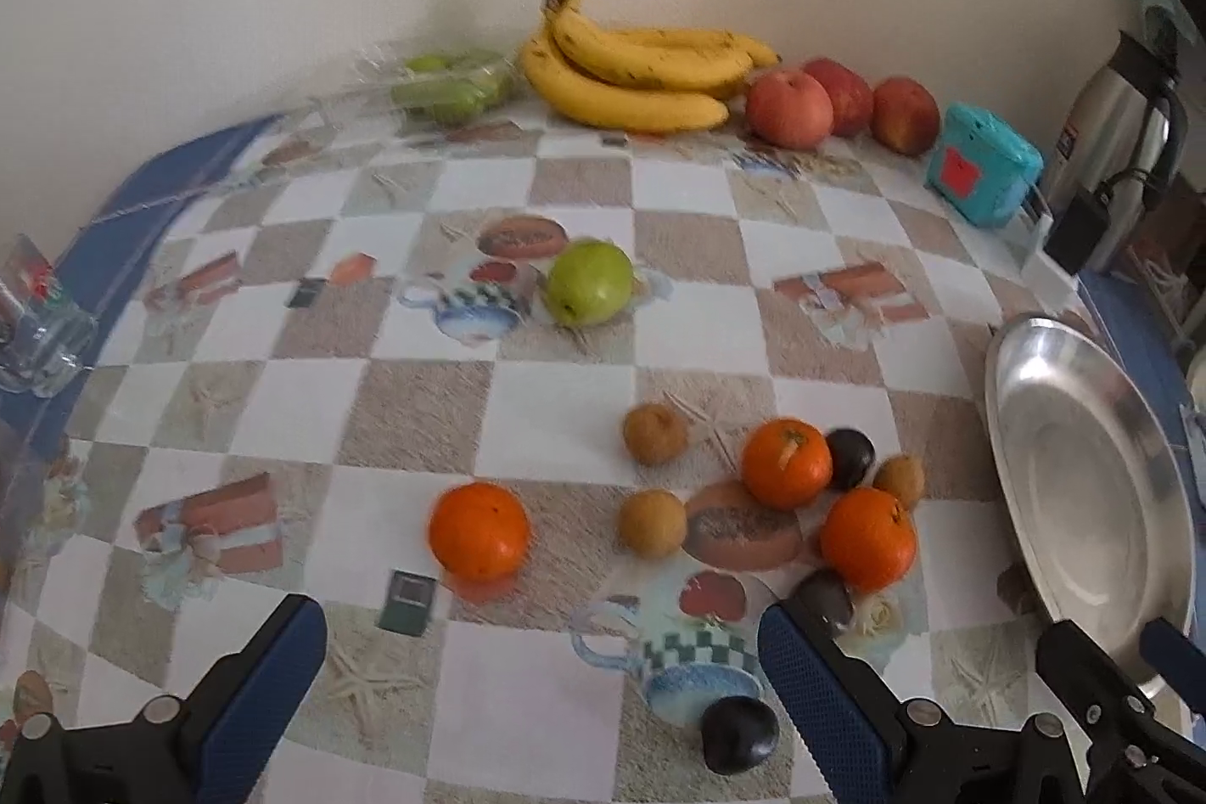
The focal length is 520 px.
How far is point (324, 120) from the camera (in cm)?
39.7
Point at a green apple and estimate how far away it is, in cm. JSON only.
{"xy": [588, 283], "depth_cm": 22.5}
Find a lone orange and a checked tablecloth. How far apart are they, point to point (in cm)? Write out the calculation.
Lone orange: at (478, 531), depth ≈ 17.4 cm
Checked tablecloth: at (529, 697), depth ≈ 17.0 cm
Difference in the image plane ≈ 6.2 cm
Depth difference = 17.4 - 17.0 = 0.4 cm
Distance = √(difference in the image plane² + depth difference²) = √(6.2² + 0.4²) = 6.2 cm
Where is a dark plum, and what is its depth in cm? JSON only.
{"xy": [738, 733], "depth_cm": 14.0}
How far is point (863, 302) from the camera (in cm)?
24.8
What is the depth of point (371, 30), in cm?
39.2
